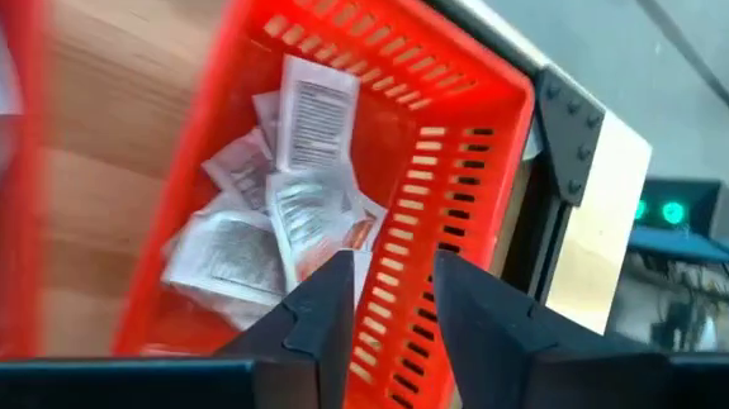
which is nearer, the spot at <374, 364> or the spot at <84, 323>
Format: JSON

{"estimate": "spot at <84, 323>"}

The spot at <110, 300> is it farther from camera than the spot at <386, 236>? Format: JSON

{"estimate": false}

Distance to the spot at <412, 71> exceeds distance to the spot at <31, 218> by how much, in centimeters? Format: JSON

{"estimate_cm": 3.7}

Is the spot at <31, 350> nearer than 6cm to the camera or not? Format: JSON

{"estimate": false}

